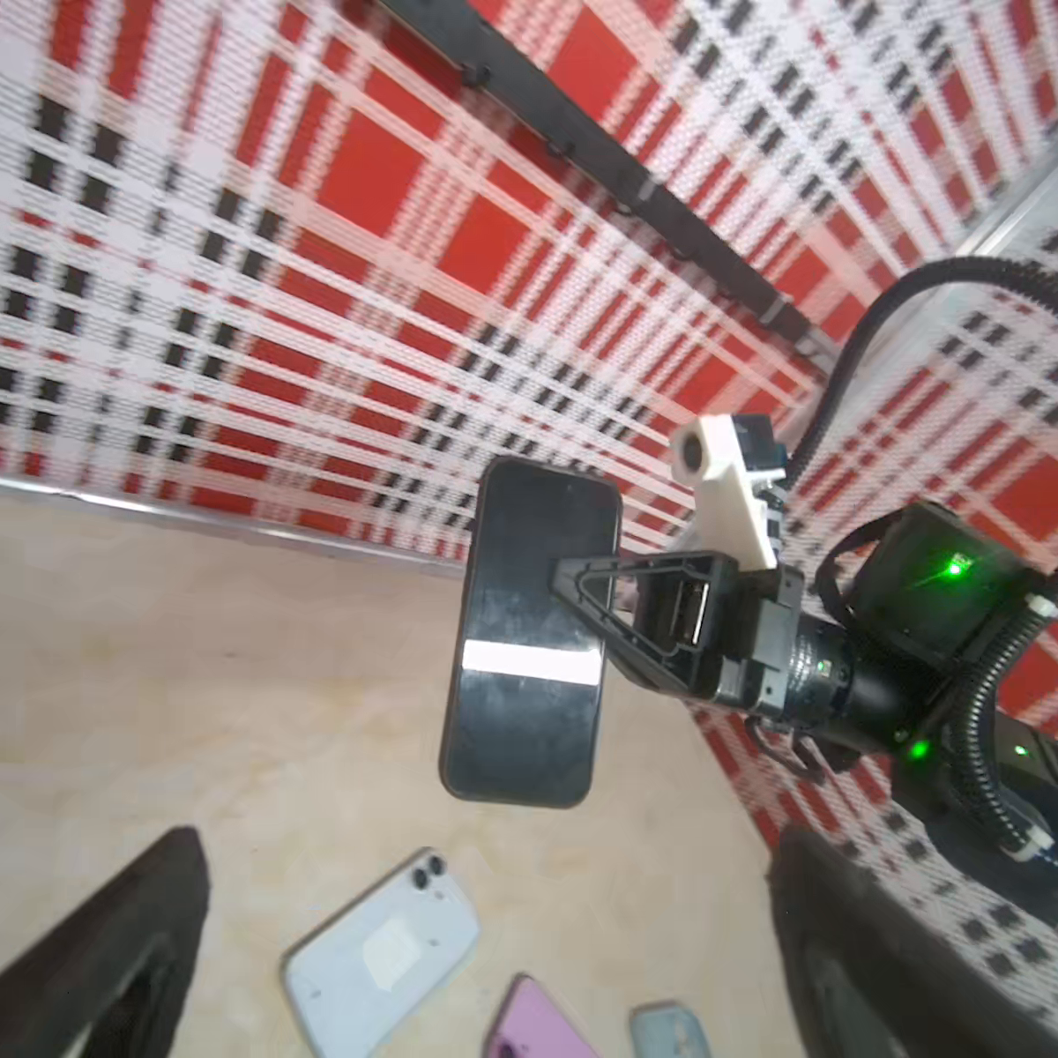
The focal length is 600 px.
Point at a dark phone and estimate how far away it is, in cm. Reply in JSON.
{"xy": [519, 733], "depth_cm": 27.1}
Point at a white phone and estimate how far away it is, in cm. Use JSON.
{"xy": [379, 957], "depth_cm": 40.4}
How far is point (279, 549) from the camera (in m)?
0.625
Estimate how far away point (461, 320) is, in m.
0.589
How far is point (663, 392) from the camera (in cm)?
74.7
